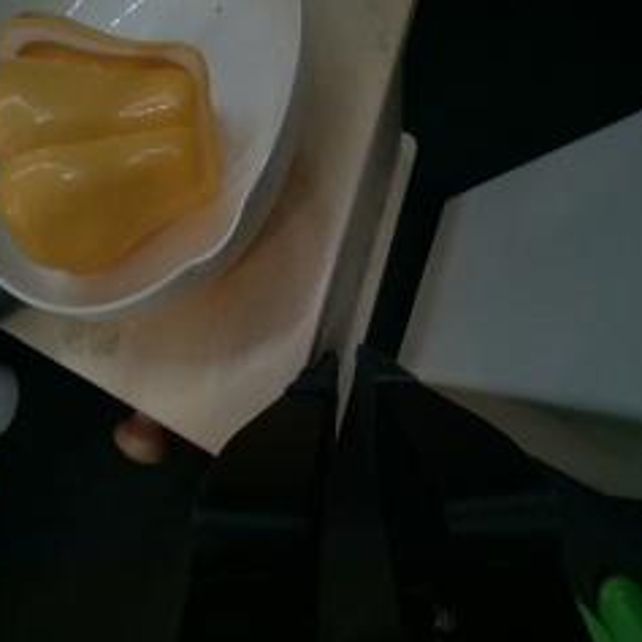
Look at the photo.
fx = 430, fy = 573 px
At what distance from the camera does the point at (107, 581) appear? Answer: 224 mm, roughly.
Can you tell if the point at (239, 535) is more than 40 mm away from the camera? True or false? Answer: True
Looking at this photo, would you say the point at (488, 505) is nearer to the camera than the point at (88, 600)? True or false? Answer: True
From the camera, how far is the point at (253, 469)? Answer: The point at (253, 469) sits about 79 mm away.
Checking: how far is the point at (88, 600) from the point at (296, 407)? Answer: It comes to 196 mm.
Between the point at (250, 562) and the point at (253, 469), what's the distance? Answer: approx 13 mm
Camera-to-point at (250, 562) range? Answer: About 69 mm from the camera.
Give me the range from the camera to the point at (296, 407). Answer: Estimated at 104 mm.
